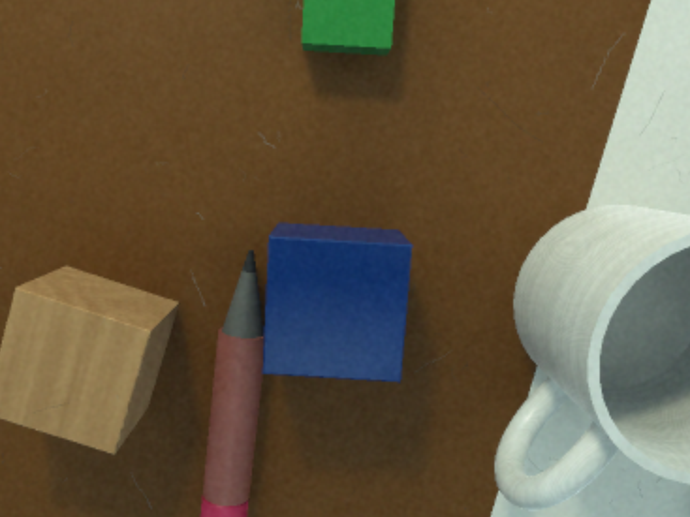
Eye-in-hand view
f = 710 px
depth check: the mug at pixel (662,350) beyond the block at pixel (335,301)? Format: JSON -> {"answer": true}
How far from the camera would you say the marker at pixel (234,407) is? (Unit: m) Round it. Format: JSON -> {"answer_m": 0.24}
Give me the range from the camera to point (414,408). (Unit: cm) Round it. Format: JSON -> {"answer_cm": 26}
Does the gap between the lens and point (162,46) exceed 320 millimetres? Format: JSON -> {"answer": false}
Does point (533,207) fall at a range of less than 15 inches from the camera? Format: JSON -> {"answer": true}
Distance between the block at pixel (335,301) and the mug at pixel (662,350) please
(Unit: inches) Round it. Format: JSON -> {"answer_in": 5}
